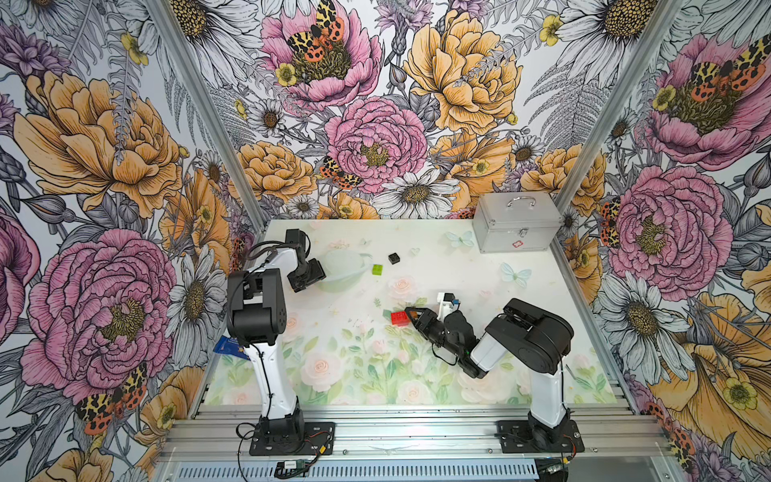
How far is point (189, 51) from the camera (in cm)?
79.9
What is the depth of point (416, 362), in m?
0.886
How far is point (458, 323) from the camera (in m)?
0.756
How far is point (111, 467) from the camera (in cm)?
61.0
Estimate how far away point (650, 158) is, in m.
0.798
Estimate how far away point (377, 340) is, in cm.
92.5
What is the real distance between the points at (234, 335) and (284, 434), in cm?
26.2
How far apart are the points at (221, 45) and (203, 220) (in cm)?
47.3
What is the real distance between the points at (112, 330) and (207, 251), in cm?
35.2
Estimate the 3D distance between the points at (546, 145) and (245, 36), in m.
0.943
